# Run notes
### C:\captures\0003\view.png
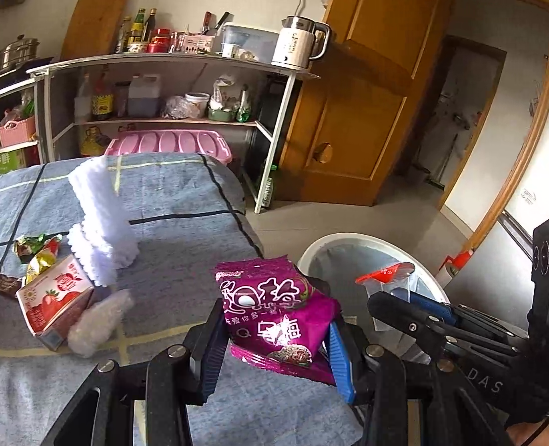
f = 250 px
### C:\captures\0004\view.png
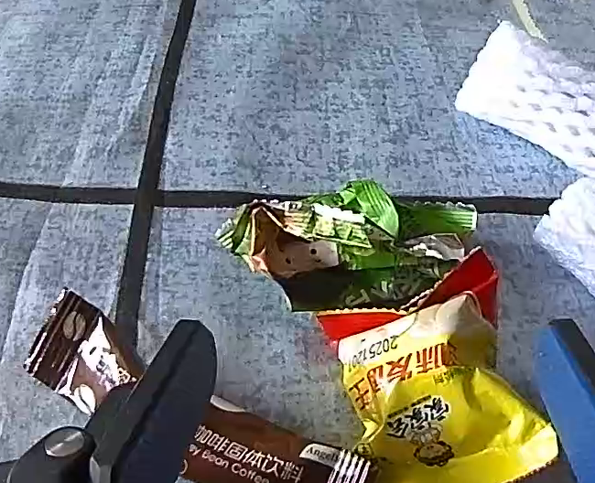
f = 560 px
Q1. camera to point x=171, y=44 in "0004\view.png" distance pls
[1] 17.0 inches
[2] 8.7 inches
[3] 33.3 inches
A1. [2]

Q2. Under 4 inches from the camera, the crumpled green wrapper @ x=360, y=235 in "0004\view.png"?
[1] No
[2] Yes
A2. [1]

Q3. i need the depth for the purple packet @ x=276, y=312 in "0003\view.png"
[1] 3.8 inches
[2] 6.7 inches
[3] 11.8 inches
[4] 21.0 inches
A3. [1]

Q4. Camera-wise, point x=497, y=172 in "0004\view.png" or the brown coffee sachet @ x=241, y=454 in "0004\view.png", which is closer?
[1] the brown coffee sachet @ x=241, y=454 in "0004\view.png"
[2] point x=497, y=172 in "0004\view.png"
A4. [1]

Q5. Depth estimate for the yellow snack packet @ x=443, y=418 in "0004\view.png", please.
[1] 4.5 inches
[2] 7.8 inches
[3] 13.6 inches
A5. [1]

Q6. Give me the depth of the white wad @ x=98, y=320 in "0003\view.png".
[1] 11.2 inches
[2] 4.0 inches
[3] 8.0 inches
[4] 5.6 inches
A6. [4]

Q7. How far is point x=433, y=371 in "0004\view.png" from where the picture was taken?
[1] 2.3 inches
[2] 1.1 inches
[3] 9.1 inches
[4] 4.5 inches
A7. [4]

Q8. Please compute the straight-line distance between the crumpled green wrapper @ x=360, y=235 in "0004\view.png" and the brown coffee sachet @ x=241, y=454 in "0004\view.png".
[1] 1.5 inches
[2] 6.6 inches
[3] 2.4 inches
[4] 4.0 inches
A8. [3]

